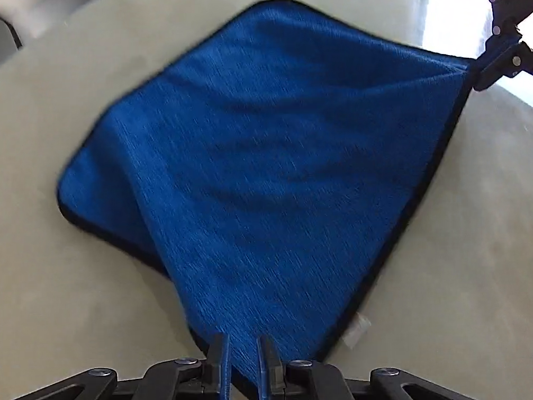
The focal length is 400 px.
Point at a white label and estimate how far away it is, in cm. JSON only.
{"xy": [359, 327], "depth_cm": 23.6}
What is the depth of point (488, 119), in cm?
30.1
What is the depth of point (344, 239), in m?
0.26
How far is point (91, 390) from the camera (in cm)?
8.4
